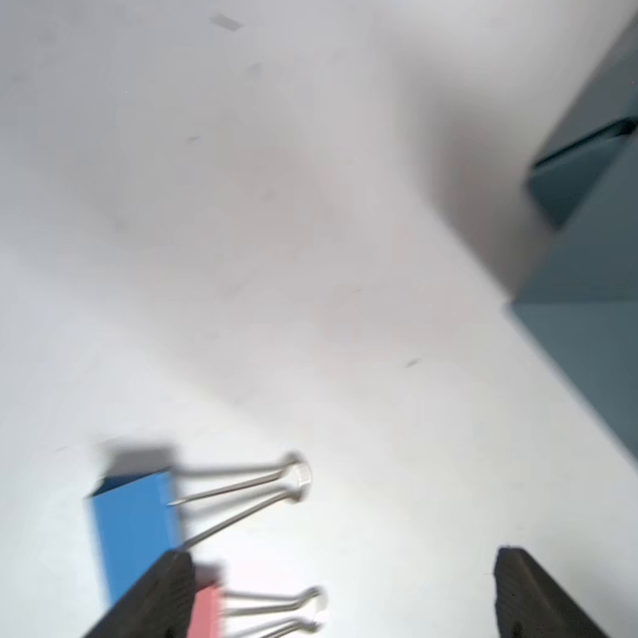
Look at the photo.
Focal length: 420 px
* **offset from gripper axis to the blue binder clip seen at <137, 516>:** left 9.0 cm, then down 6.0 cm
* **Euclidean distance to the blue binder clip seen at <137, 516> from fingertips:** 12.5 cm
